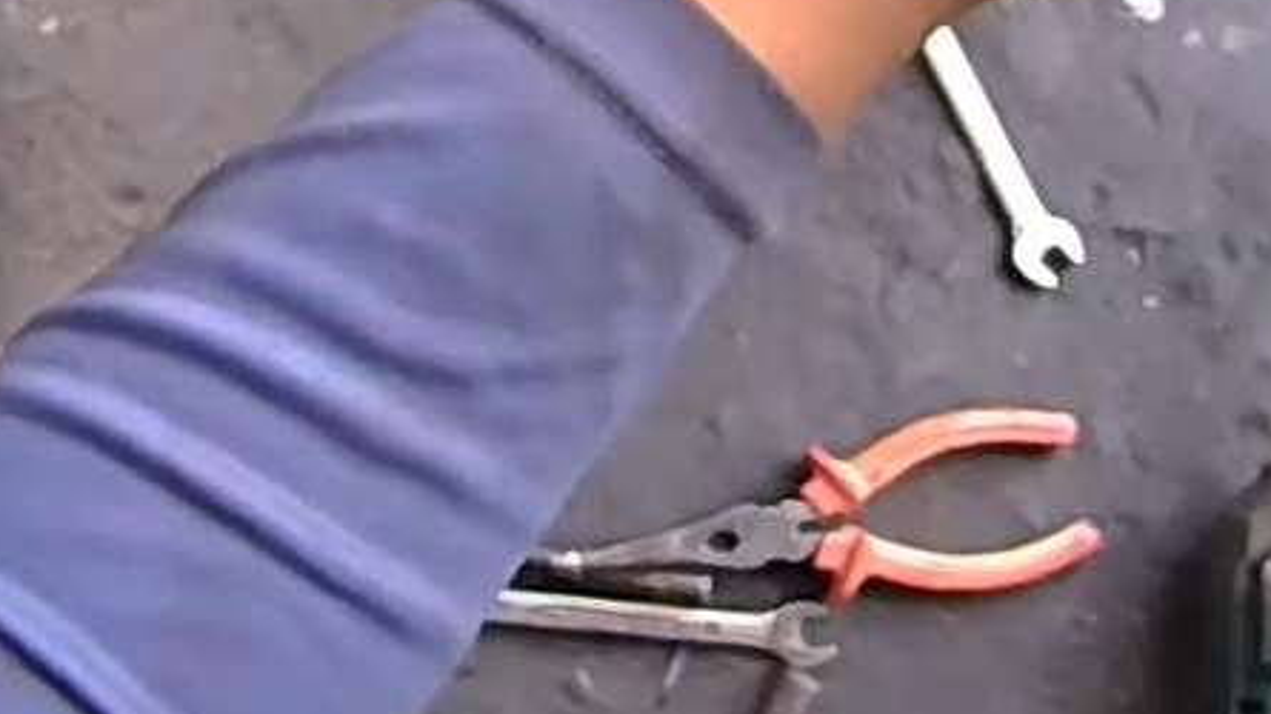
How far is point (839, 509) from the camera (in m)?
0.564
